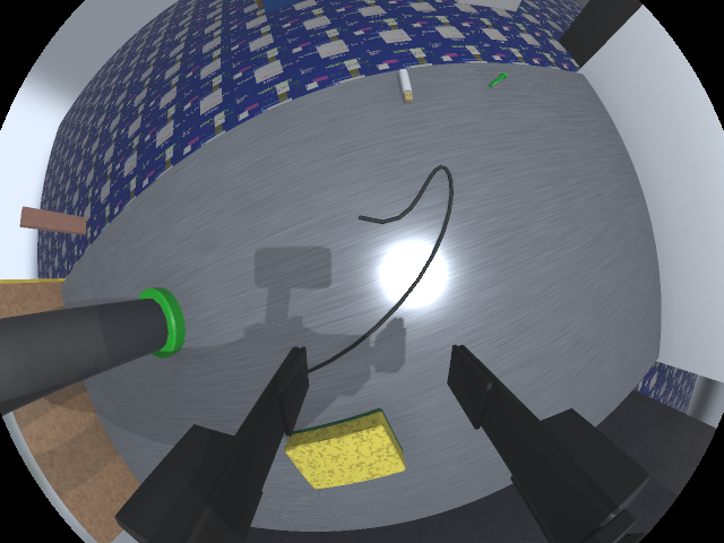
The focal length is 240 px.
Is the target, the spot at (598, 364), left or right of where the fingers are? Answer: right
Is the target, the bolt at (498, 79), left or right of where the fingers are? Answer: right
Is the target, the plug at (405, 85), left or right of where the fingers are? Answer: right
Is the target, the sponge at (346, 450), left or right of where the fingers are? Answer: left
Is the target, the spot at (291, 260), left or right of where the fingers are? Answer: left
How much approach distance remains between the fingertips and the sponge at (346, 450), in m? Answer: 0.061 m
